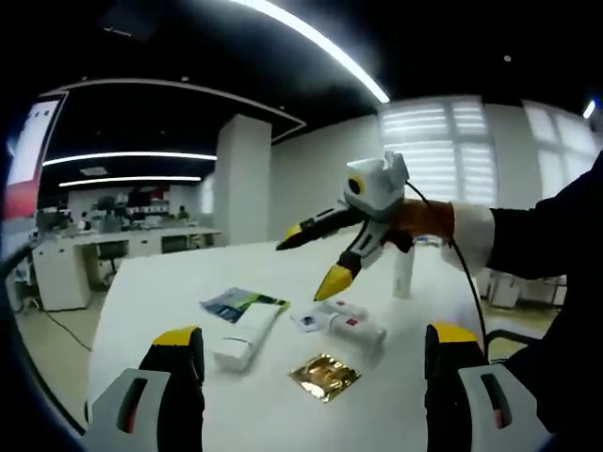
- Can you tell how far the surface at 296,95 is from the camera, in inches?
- about 97 inches
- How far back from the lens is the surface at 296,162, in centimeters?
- about 362 centimeters
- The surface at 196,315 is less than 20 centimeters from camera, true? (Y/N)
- N
